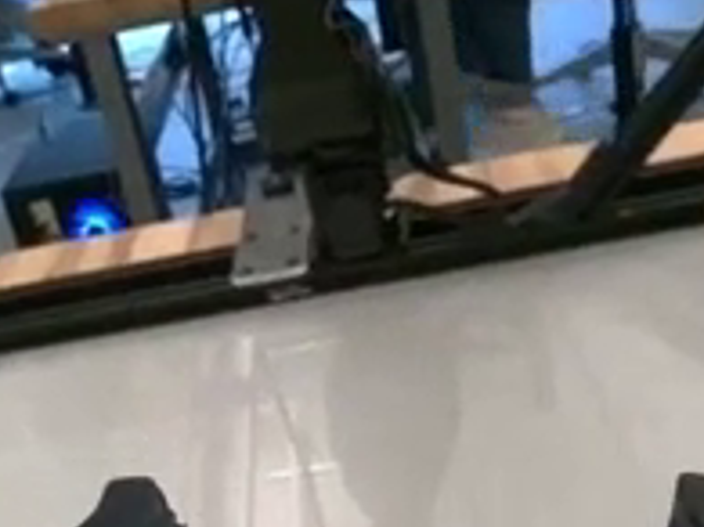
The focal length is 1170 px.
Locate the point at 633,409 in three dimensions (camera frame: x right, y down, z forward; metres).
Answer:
(0.137, 0.072, 0.574)

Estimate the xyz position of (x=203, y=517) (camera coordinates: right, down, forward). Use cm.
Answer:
(-7.2, 12.4, 55.8)

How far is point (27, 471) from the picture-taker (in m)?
0.63

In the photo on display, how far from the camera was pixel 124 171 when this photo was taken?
2187mm

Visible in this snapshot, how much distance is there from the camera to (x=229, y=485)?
580 mm

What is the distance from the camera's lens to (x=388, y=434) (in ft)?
1.95

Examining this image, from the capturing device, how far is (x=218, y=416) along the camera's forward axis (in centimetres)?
64.2

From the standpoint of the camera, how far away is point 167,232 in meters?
0.89

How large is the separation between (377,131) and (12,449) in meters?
0.29

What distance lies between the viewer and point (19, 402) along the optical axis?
27.78 inches

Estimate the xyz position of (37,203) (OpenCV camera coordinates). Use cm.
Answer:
(-64.4, -11.9, 238.3)

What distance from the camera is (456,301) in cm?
71.4

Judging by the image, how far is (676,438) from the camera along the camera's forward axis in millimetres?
546

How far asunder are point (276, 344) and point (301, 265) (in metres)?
0.07
